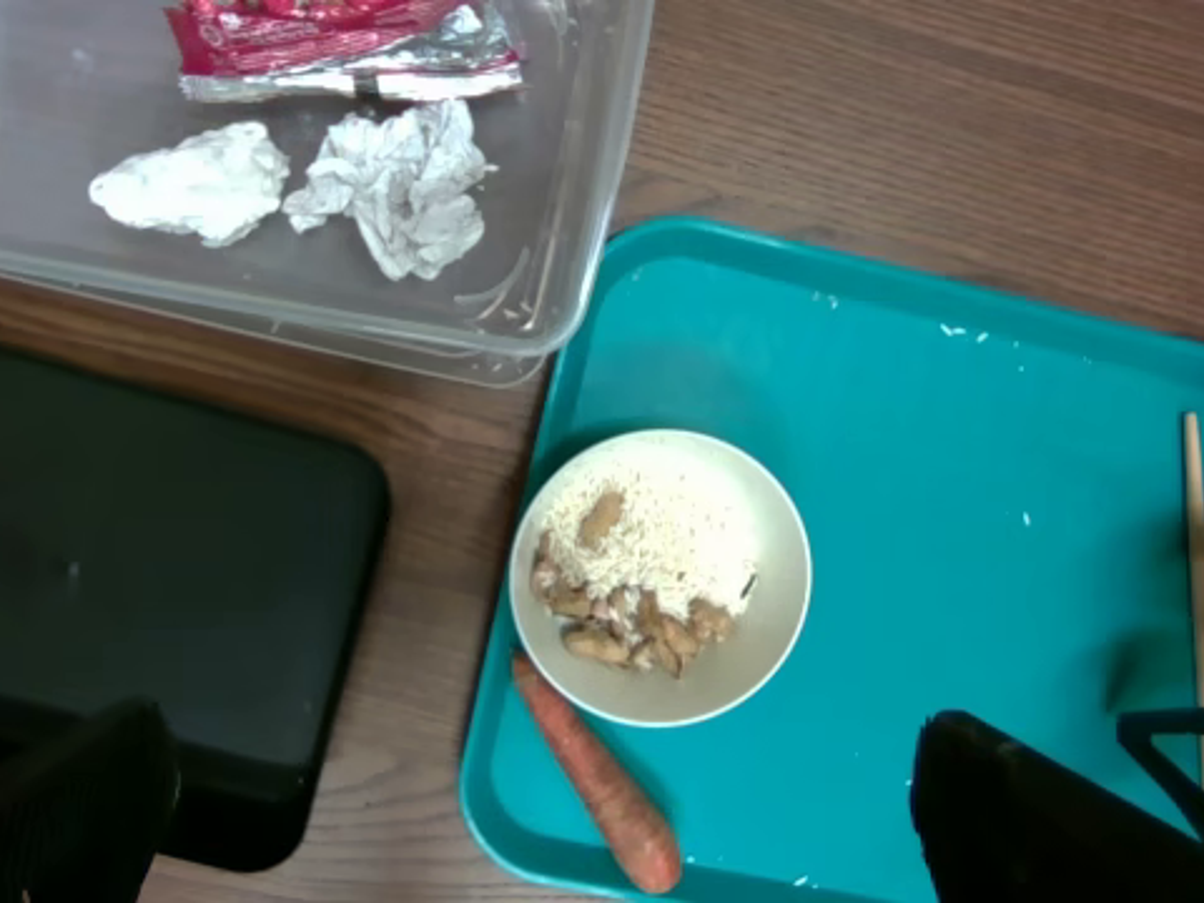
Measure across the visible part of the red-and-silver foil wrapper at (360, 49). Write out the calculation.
Real span ≈ 12.1 cm
Edges: (184, 52), (513, 48)
Apparent span = √((513 − 184)² + (52 − 48)²) = 329 px
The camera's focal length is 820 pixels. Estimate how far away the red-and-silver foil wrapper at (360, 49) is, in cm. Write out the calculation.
Depth = focal length × real span ÷ apparent span = 820 × 12.1 ÷ 329 = 30.2 cm
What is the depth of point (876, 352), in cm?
36.3
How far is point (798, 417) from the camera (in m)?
0.36
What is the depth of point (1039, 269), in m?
0.36
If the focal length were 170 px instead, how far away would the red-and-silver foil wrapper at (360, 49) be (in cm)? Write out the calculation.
Depth = focal length × real span ÷ apparent span = 170 × 12.1 ÷ 329 = 6.3 cm
